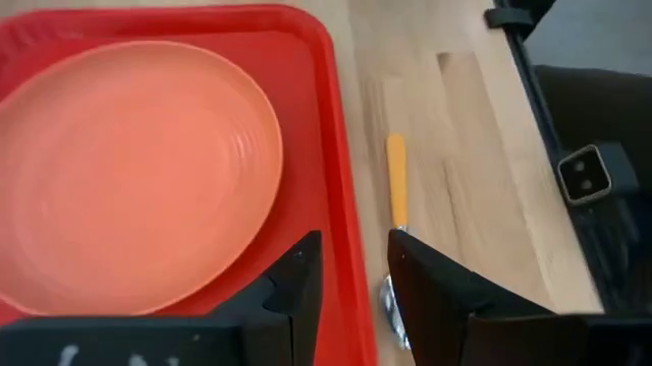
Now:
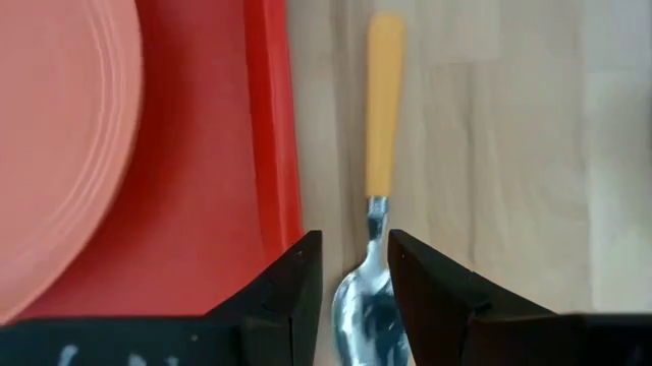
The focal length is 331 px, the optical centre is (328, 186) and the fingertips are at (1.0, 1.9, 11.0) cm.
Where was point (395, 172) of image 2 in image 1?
[410, 218]
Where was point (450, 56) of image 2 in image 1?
[432, 154]
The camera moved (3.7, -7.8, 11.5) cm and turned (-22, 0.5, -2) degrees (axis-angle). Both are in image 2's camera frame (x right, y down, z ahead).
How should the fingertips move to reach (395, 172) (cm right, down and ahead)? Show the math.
Match in image 1: (410, 218)
Lens distortion: small
Without the rotation = (410, 218) rotated by (22, -0.5, 2) degrees = (411, 91)
Parallax in y = 91 - 172 = -81 px
Pixels from centre = 91 - 186 = -95 px
Depth = (focal length · move down - pixels from centre · move ahead) / parallax = (331 · (-7.8) - (-95) · 11.5) / (-81) = (-2581.8 - (-1092.5)) / (-81) = -1489.3 / (-81) = 18.4 cm
Right of the camera = (x - centre x) · depth / focal length = (395 - 328) · 18.4 / 331 = 3.7 cm
Down from the camera = (y - centre y) · depth / focal length = (172 - 186) · 18.4 / 331 = -0.8 cm
Offset = (right, down, depth) - fingertips = (3.7, -0.8, 18.4) - (1.0, 1.9, 11.0) = (2.7, -2.7, 7.4) cm
Would the fingertips close on that exact spot? no
